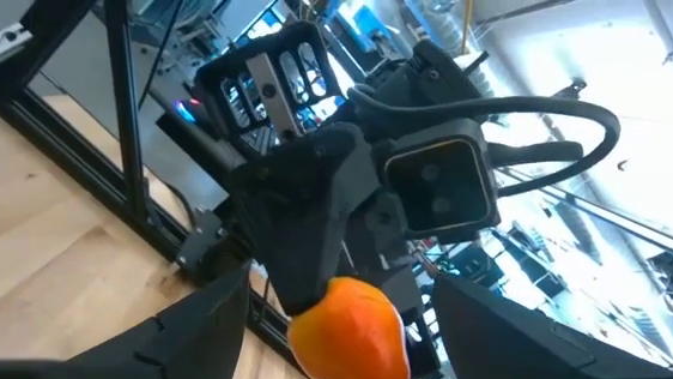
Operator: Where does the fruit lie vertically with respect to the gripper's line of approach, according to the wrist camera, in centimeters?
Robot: 0.8 centimeters down
